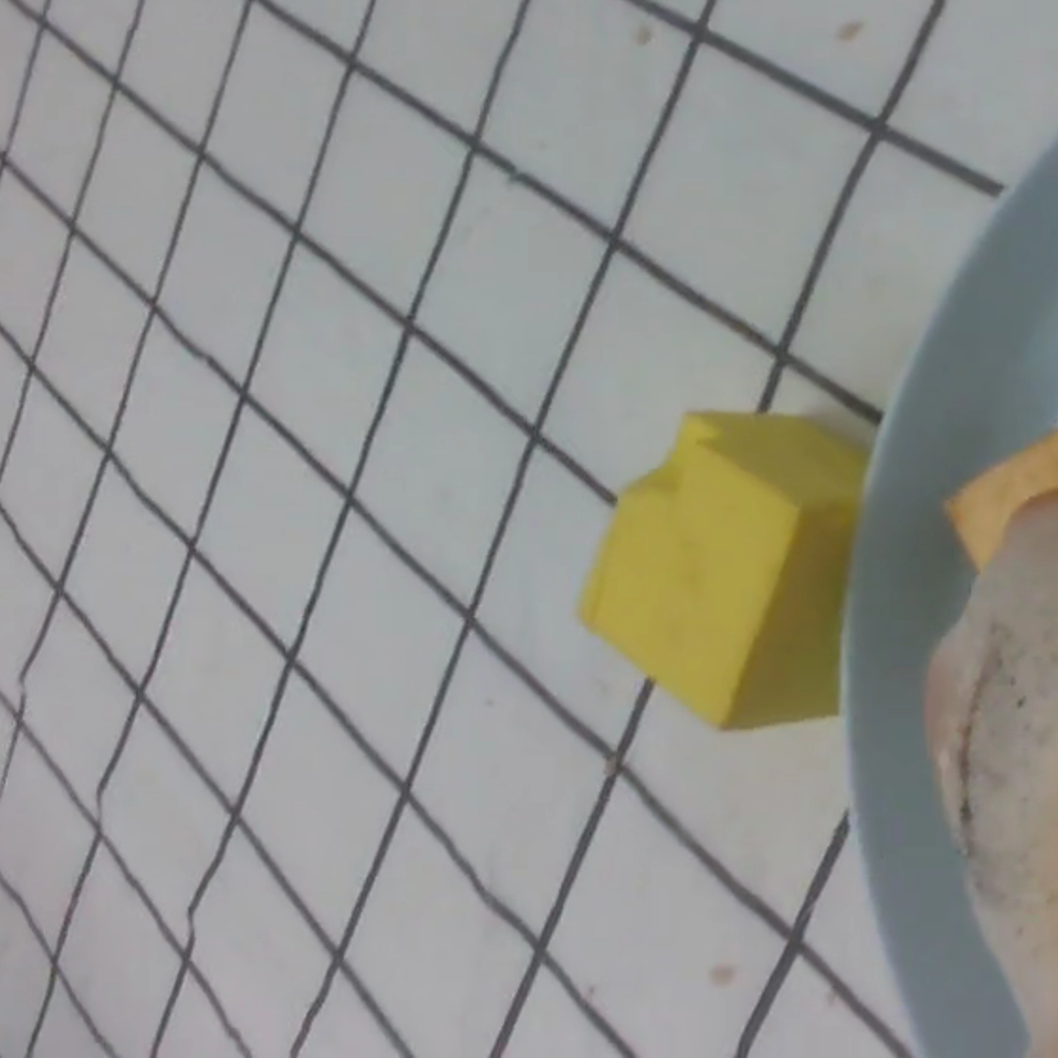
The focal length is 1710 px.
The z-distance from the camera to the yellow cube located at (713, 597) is 24.9 centimetres.
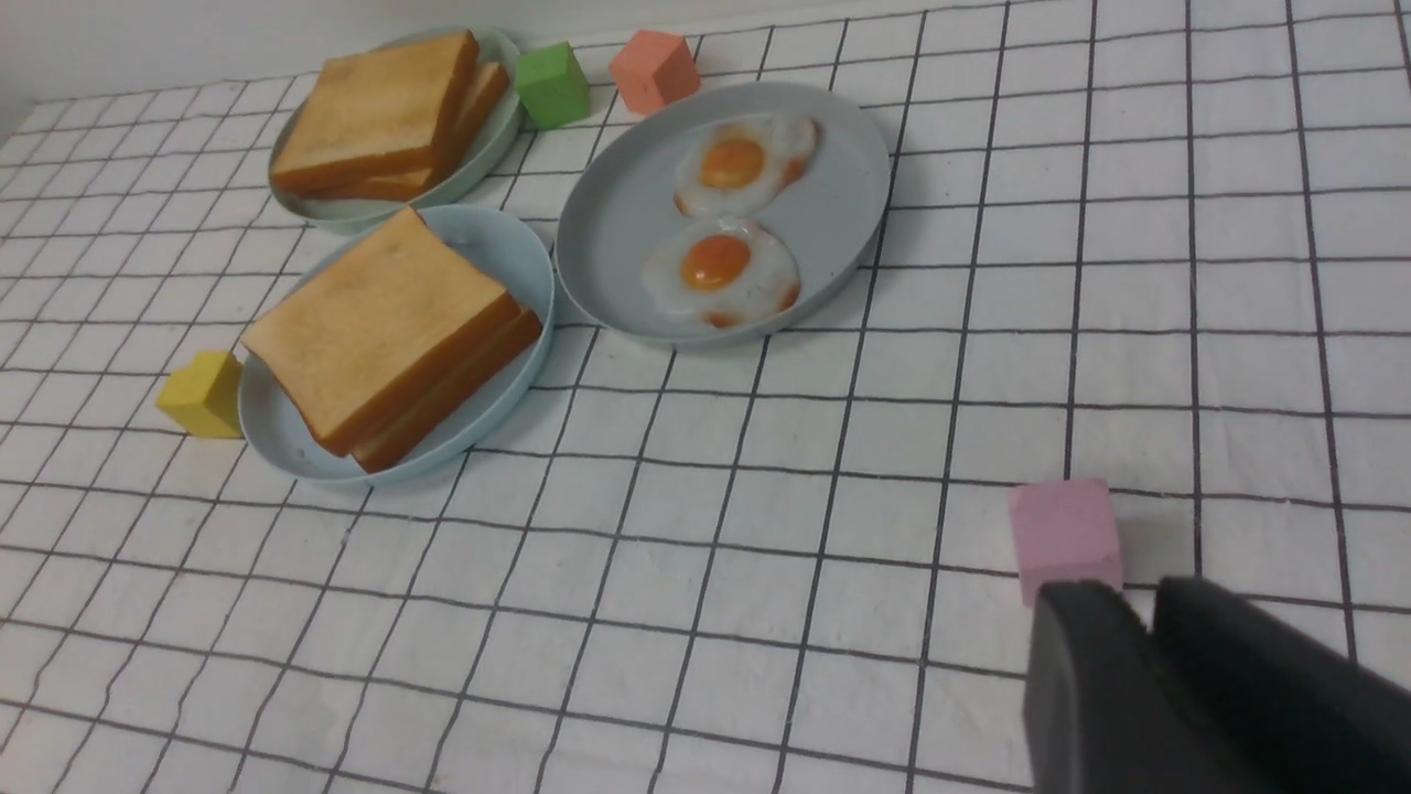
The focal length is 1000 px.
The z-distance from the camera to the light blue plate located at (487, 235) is 59.2 centimetres.
